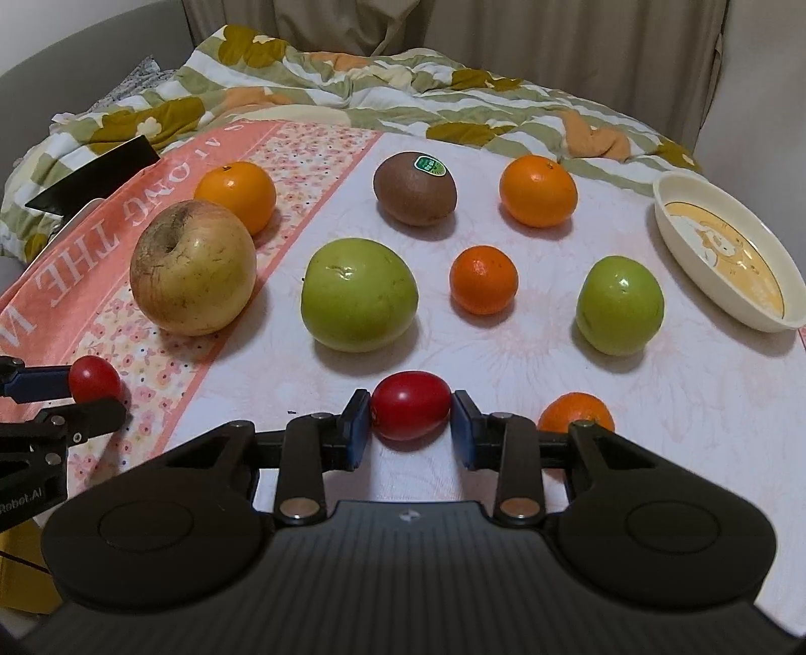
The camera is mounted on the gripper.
Input: Horizontal direction for moving the kiwi to the apple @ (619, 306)? (left/right)
Output: Right
Input: Direction in the image for moving the kiwi to the apple? Answer up or down.
Output: Down
Input: Does sliding the cream oval dish @ (689, 210) across to the apple bring it closer to the camera or take it farther from the camera?
Output: Closer
Input: In the camera view, which way is the cream oval dish @ (689, 210) from the kiwi: left or right?
Output: Right
Input: I'm curious, is the kiwi wider than 2 centimetres?
Output: Yes
